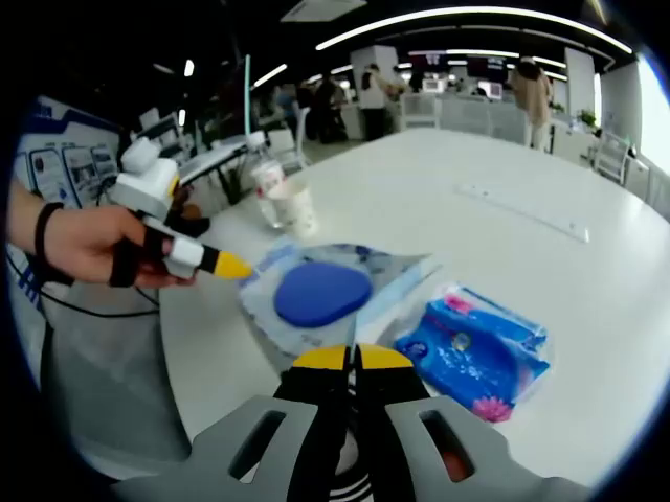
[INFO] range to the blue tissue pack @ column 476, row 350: 15.4 cm.
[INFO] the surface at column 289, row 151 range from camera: 174.5 cm.
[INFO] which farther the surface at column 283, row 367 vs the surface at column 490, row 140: The surface at column 490, row 140.
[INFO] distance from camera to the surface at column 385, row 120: 309.9 cm.
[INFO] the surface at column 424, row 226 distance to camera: 32.5 cm.
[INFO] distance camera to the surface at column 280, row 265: 25.4 cm.
